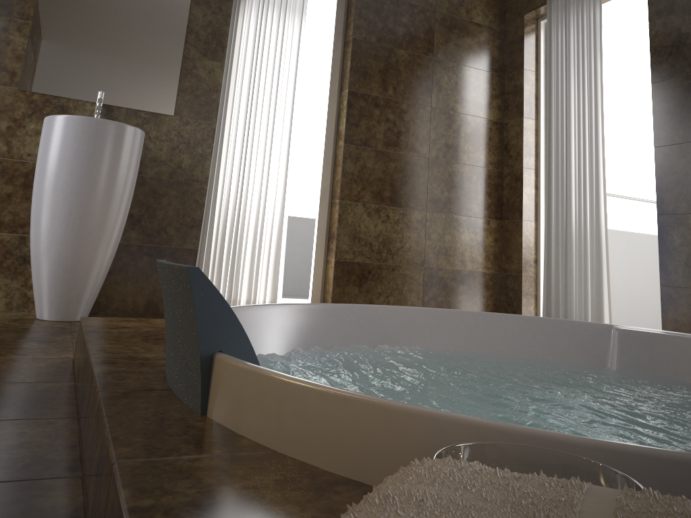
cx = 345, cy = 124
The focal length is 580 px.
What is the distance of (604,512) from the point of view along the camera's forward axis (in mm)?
322

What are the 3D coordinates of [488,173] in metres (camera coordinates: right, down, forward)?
(1.01, 0.34, 4.11)

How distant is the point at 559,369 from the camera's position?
1.80m

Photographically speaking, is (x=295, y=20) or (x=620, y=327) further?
(x=295, y=20)

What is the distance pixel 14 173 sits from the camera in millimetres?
2863

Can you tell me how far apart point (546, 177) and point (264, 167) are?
5.85 ft

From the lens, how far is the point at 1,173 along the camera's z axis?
2840 mm

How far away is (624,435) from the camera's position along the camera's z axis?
1087 mm

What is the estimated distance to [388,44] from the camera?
3.94m

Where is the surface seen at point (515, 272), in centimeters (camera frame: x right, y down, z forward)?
(114, 99, 389)

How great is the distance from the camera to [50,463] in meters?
0.95

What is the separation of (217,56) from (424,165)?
1520mm

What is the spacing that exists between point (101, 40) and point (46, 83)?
36 cm

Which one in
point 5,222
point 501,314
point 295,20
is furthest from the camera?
point 295,20

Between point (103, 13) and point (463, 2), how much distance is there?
248 centimetres

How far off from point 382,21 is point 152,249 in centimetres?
205

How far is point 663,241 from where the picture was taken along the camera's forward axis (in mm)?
2975

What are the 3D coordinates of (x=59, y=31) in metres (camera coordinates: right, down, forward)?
(-1.50, -0.49, 3.06)

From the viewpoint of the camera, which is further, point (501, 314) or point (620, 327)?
point (501, 314)

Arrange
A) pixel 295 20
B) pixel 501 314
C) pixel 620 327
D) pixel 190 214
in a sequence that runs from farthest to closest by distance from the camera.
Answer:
1. pixel 295 20
2. pixel 190 214
3. pixel 501 314
4. pixel 620 327

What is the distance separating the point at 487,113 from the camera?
13.8 feet

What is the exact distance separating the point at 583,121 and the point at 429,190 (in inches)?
41.4

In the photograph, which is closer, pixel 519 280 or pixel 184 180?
pixel 184 180
